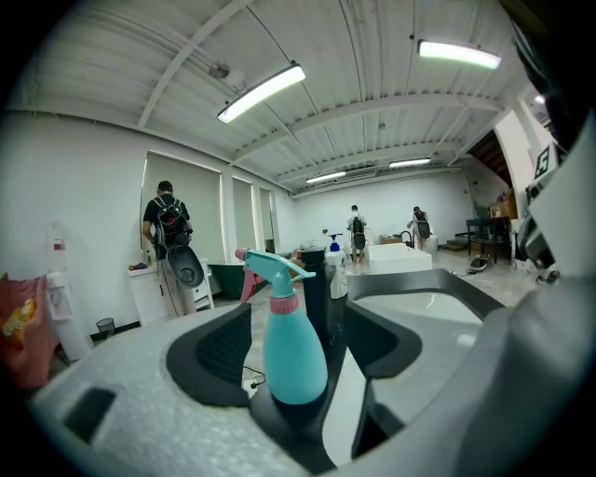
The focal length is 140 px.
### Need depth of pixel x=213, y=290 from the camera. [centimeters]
221.9 centimeters

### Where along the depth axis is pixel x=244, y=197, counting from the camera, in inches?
135.1 inches

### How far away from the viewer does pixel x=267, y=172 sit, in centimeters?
384.5 centimeters

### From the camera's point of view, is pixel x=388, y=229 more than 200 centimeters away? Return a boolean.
true

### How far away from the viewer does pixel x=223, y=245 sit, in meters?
2.776 meters

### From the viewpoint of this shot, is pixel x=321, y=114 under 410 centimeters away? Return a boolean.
true

